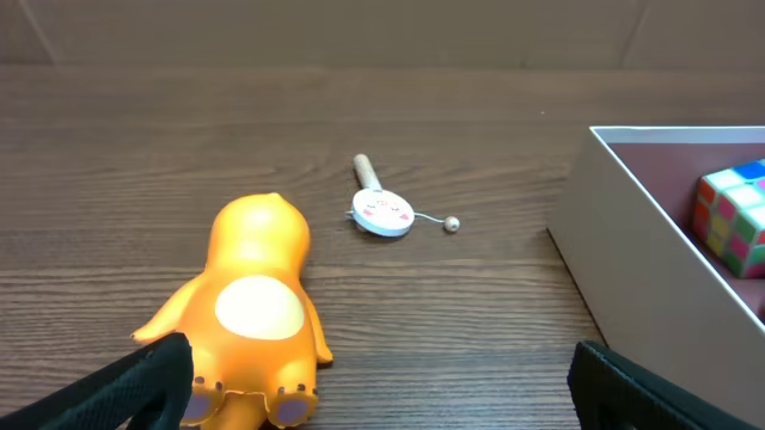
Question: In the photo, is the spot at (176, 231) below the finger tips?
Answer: no

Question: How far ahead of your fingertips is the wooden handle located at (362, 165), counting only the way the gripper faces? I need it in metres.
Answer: about 0.264 metres

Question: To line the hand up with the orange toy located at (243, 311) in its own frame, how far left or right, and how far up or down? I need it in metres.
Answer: 0.060 metres to the left / 0.038 metres down

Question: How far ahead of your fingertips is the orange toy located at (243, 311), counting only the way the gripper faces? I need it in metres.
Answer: about 0.060 metres

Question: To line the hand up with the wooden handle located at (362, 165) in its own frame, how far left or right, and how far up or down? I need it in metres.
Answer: 0.020 metres to the left / 0.041 metres down

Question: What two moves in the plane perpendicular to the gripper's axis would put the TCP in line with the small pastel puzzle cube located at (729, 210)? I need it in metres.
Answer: 0.237 metres to the right / 0.040 metres down

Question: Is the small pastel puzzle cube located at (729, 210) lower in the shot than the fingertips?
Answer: no

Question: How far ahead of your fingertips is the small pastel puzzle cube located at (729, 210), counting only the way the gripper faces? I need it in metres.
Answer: about 0.168 metres

